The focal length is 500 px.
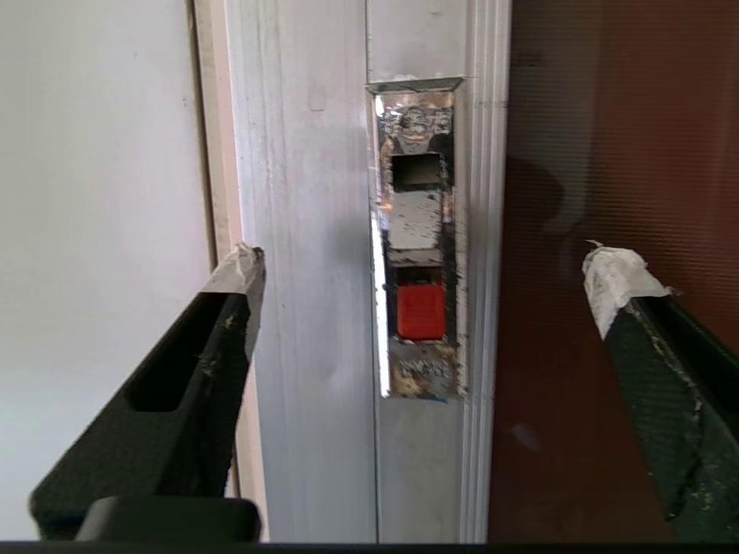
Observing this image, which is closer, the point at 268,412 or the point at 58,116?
the point at 268,412

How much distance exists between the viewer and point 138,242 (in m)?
0.373

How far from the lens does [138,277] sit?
1.247 ft

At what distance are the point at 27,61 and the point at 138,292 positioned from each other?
176 mm

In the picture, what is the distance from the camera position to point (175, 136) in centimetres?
34.5

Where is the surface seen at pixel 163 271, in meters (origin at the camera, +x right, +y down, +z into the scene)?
(-0.154, -0.004, 0.375)

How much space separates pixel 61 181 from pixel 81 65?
0.084m

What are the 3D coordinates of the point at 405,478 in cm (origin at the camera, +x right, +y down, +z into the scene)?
(1.2, 6.5, 15.9)

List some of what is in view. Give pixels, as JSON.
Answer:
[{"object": "red latch", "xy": [422, 312]}]

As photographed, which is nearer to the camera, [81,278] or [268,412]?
[268,412]

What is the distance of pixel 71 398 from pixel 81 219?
0.506 feet

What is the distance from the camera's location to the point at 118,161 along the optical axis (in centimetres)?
35.9

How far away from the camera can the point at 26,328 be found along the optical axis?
1.335 feet

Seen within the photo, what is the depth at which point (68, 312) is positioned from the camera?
0.398 meters

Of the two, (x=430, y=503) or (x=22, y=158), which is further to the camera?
(x=22, y=158)

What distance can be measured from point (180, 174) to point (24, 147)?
12.3 cm

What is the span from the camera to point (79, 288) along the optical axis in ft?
1.281

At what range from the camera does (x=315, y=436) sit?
0.528ft
